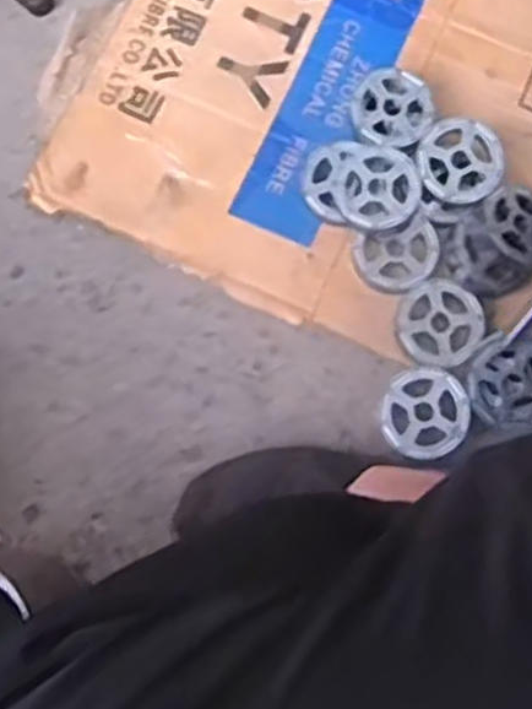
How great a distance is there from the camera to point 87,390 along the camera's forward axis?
874 mm

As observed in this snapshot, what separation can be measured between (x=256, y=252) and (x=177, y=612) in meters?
0.484

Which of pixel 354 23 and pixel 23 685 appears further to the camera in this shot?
pixel 354 23

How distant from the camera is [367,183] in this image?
2.732ft

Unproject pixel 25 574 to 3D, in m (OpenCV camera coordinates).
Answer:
(-0.196, 0.178, 0.833)

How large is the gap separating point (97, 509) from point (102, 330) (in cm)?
15.6

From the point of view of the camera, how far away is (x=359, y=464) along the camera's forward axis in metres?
0.806

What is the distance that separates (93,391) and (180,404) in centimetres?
8.0

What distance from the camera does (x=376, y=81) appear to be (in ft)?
2.774

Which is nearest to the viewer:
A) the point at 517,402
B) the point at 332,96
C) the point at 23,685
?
the point at 23,685

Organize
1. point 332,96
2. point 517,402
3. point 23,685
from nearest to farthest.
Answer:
point 23,685, point 517,402, point 332,96

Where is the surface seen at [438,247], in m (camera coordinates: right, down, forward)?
(0.156, -0.097, 0.830)

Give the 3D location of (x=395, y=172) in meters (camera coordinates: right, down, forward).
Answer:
(0.117, -0.165, 0.830)

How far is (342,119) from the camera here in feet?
2.896

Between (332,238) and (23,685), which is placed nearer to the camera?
(23,685)

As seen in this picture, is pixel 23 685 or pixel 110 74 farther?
pixel 110 74

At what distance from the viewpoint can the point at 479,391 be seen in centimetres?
79.8

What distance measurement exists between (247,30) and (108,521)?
478mm

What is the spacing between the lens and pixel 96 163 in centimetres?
89.4

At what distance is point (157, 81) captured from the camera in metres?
0.908

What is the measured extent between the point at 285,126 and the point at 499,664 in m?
0.615

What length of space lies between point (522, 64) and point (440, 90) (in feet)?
0.281

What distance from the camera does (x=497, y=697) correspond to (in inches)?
14.94
